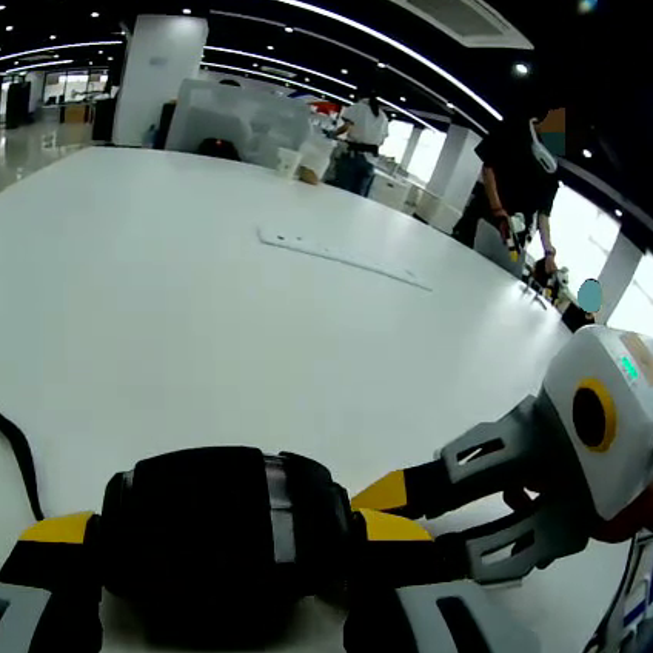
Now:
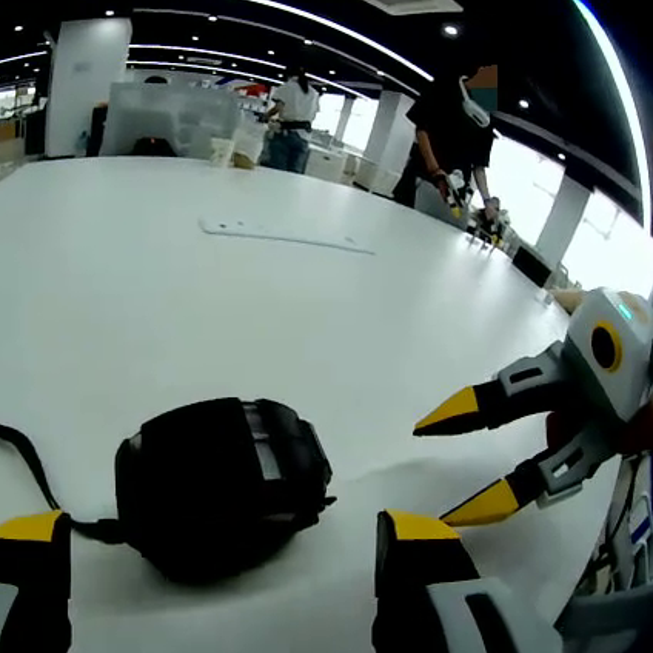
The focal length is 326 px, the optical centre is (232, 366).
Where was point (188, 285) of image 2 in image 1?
[233, 295]
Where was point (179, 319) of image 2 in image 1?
[216, 330]
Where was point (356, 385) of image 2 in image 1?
[394, 433]
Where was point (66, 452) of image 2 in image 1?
[67, 455]
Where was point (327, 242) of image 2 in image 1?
[383, 271]
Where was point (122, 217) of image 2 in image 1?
[175, 214]
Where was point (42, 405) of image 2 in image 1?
[51, 399]
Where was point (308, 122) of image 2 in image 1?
[376, 146]
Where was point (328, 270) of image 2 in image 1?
[382, 301]
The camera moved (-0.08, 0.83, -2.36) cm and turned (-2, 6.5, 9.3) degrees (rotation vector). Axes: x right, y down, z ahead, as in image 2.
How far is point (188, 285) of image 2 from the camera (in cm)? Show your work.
Same point in image 1: (233, 295)
Lens distortion: small
With the camera's turn undone = (233, 295) rotated by (2, -6.5, -9.3) degrees = (183, 286)
Parallax in x = 183 - 188 = -5 px, too small to triangulate
Depth by eye ≈ 32.4 cm
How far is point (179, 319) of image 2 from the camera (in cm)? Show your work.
Same point in image 1: (216, 330)
Lens distortion: small
With the camera's turn undone = (216, 330) rotated by (2, -6.5, -9.3) degrees = (172, 324)
Parallax in x = 172 - 179 = -7 px, too small to triangulate
Depth by eye ≈ 28.2 cm
